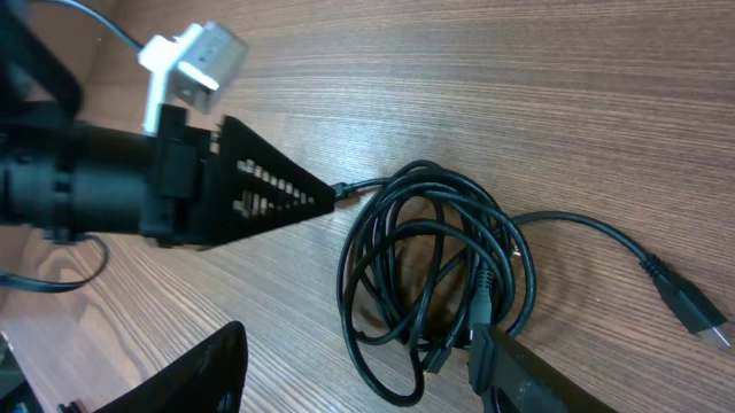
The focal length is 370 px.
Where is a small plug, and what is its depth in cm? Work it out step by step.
Location: (685, 298)
Endpoints: (674, 314), (699, 291)
Apparent size = √((699 - 674)² + (314 - 291)²) = 34 px
Real size ≈ 1.7 cm
Distance from the camera = focal length · real size / apparent size = 370 · 1.7 / 34 = 18.5 cm
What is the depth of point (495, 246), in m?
0.223
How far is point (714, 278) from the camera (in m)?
0.198
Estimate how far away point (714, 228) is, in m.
0.201
